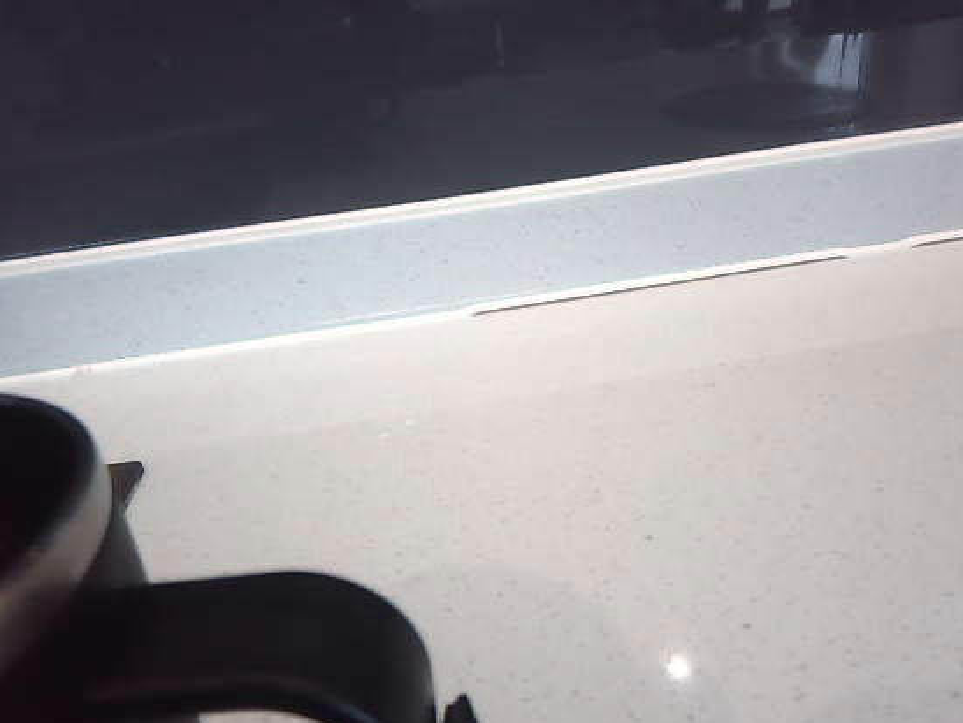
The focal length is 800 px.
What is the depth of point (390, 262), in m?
0.39
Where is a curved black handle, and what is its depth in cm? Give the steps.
Pixel: (301, 642)
Edge pixels: (88, 706), (433, 706)
Size in the image = 433 − 88 = 345 px
Real size ≈ 3.2 cm
Depth = focal length × real size ÷ size in the image = 800 × 3.2 ÷ 345 = 7.4 cm
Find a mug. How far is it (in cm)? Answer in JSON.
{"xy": [74, 669], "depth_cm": 7.3}
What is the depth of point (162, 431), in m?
0.33
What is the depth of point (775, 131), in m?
0.40
